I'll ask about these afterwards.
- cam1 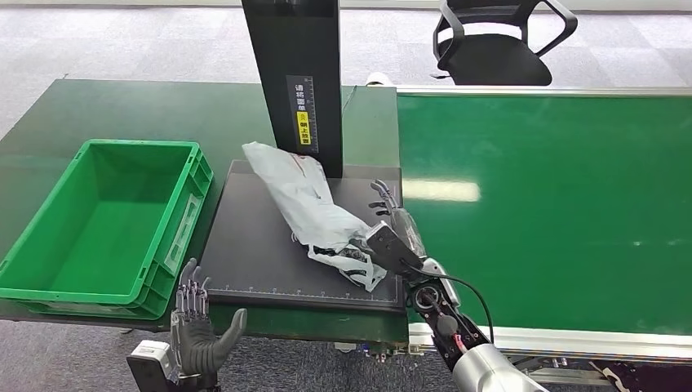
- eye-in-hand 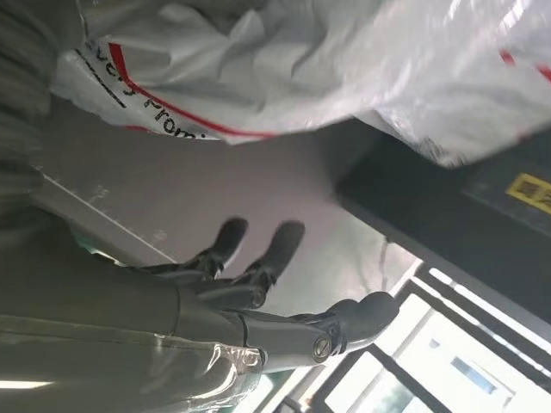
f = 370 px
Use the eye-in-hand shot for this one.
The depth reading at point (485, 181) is 264 mm.
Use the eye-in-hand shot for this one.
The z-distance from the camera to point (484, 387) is 2218 mm.
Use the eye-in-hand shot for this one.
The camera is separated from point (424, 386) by 2359 mm.
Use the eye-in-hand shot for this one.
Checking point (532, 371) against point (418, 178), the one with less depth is point (418, 178).
